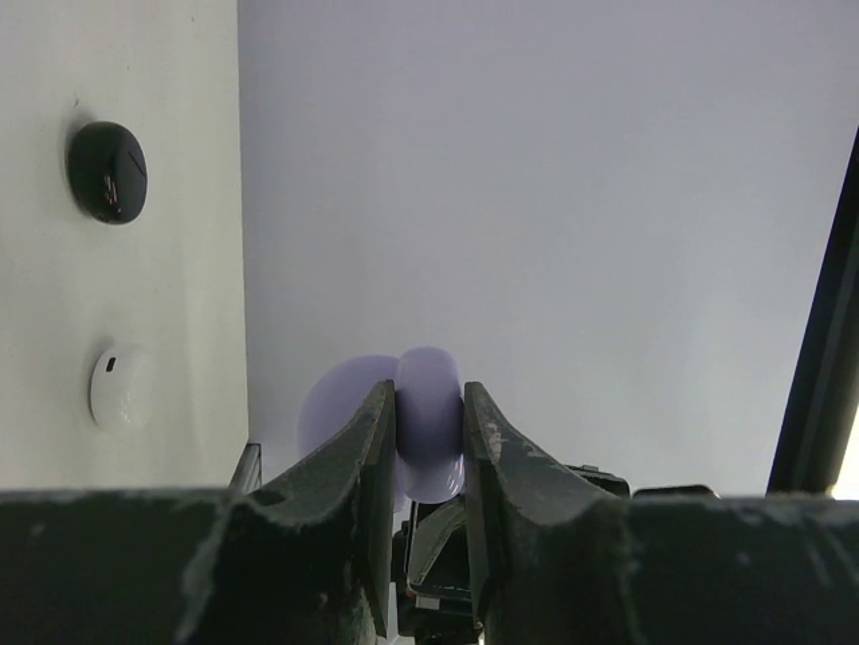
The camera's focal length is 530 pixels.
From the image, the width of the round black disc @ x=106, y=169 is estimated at 3.9 cm.
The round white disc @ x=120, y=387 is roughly 3.1 cm across.
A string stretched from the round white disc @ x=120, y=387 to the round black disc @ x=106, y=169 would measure 10.7 cm.
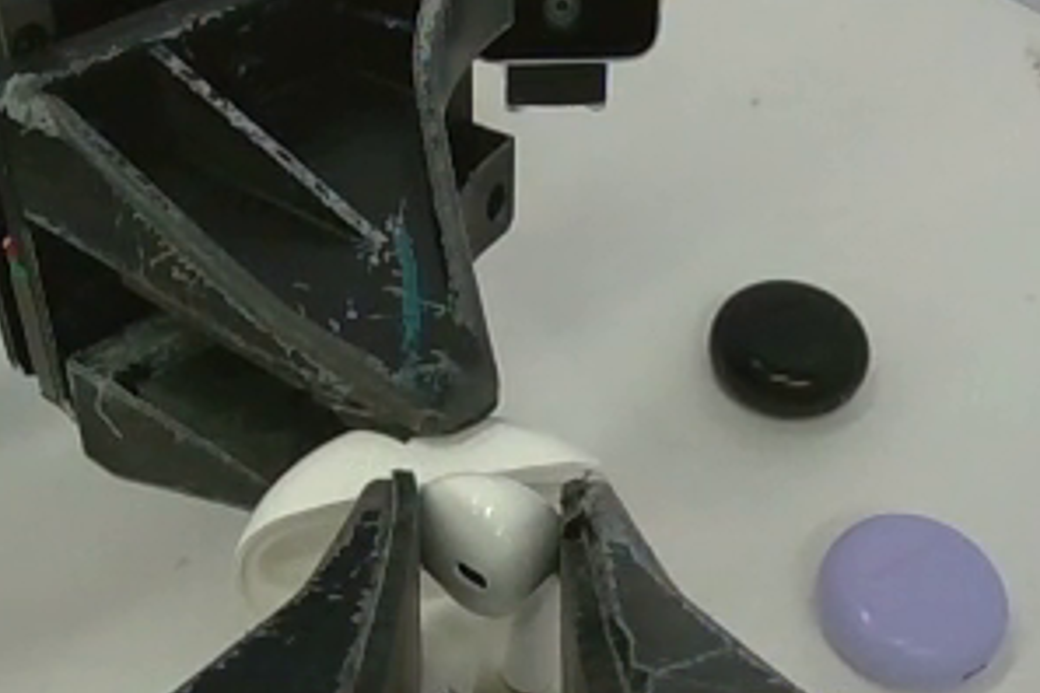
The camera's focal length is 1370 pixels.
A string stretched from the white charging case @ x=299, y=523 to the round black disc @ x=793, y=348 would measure 28.0 cm.
